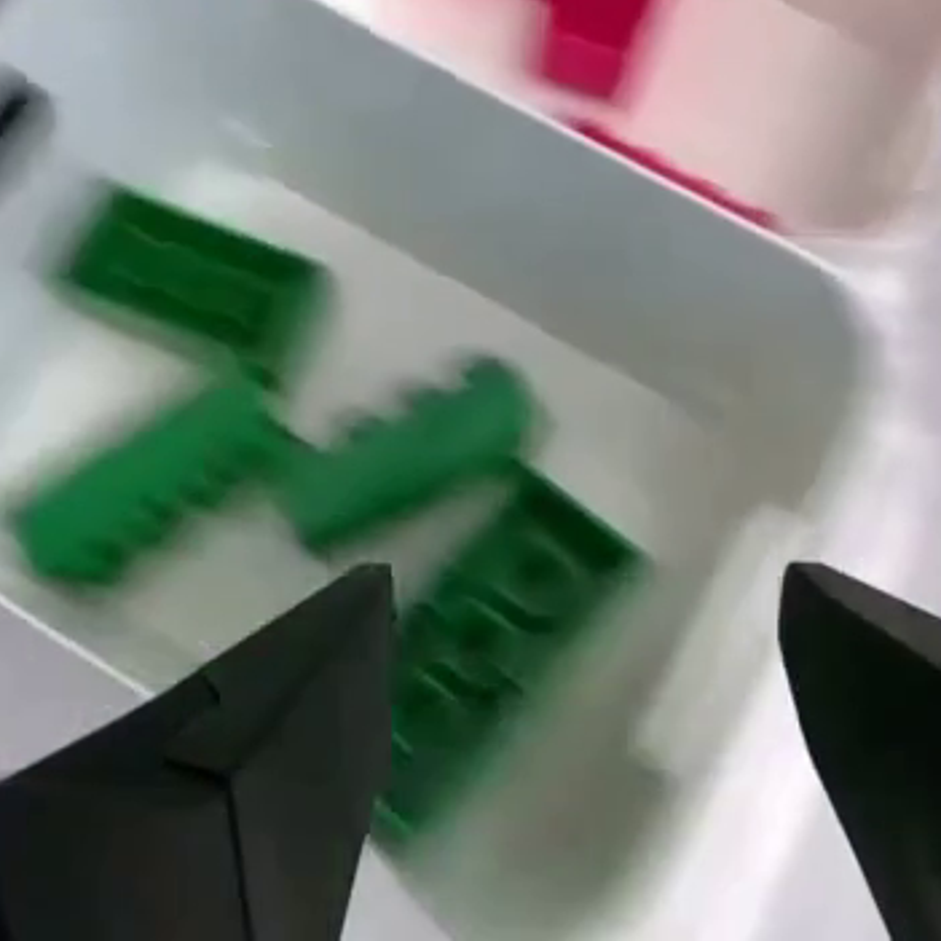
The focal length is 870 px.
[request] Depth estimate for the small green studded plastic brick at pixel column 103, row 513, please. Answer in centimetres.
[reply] I'd estimate 19.6 centimetres.
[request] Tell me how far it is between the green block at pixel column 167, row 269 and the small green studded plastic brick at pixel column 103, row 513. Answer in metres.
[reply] They're about 0.066 metres apart.
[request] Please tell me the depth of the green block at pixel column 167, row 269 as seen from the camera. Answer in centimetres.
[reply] I'd estimate 22.1 centimetres.
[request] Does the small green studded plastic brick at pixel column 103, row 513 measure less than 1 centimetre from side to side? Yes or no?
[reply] No.
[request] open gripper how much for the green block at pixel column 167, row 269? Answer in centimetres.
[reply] 3.0 centimetres
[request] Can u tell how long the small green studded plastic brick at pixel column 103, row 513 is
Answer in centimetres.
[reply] It comes to about 6.2 centimetres.
